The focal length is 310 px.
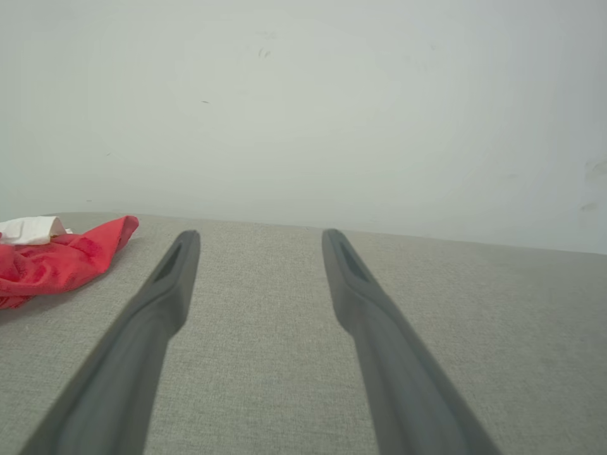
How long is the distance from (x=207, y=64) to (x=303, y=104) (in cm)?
19.3

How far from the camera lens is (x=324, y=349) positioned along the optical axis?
273 mm

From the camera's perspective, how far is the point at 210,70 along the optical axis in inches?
21.38

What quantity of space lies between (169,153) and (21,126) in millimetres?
309

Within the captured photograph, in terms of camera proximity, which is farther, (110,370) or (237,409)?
(237,409)

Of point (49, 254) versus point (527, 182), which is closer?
point (49, 254)

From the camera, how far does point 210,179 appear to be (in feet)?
2.094

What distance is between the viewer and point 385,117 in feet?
1.990

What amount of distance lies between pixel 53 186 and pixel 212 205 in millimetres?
357

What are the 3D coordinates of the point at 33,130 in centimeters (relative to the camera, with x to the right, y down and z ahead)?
(-55.3, -20.0, 56.1)

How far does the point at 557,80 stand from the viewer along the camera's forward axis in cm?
59.7

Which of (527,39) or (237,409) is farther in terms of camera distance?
(527,39)

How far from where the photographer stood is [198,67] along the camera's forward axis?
539 mm

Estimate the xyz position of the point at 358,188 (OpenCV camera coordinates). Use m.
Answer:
(0.115, -0.085, 0.672)

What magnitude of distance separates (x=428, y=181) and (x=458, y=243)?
20.8cm

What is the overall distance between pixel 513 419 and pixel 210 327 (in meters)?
0.252

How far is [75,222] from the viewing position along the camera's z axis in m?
0.434

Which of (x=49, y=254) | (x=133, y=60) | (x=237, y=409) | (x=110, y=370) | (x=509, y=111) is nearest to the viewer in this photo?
(x=110, y=370)

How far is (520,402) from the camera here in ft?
0.839

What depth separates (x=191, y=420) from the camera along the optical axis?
0.207m

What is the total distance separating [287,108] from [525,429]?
550 millimetres

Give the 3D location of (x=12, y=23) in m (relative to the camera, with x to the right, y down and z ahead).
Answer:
(-0.525, -0.371, 0.470)

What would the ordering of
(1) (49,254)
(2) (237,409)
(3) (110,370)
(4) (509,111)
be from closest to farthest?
(3) (110,370), (2) (237,409), (1) (49,254), (4) (509,111)
